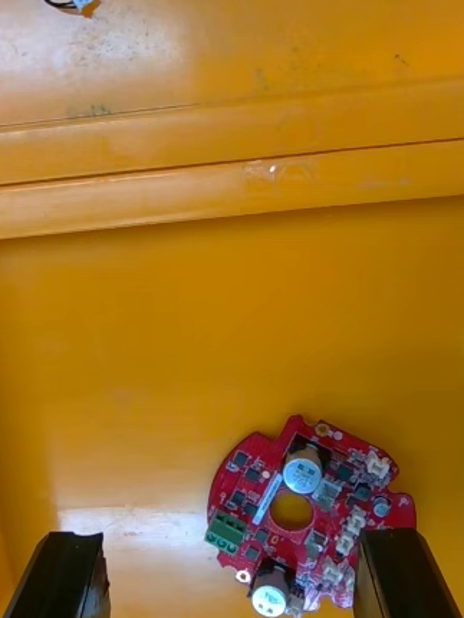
> From where this photo was taken, how far away is the circuit board at pixel [305, 510]?
Roughly 25.6 centimeters.
> From where this photo was taken, how far away is the surface at [421, 466]?
Roughly 25.3 centimeters.
> From where this photo was taken, how far away is the surface at [318, 439]?
Roughly 24.2 centimeters.
> From where this photo was taken, how far away is the surface at [417, 91]?
Roughly 14.8 centimeters.
> From where this photo was taken, how far away is the surface at [444, 357]?
Roughly 23.7 centimeters.
> From where this photo was taken, how far away is the surface at [348, 522]?
Roughly 24.7 centimeters.
> Seen from the camera, which is farther off, the surface at [53, 477] or the surface at [201, 232]?
The surface at [53, 477] sits farther back.
> Tell me the distance between the surface at [444, 357] and the circuit board at pixel [305, 510].
The distance is about 9.2 centimeters.
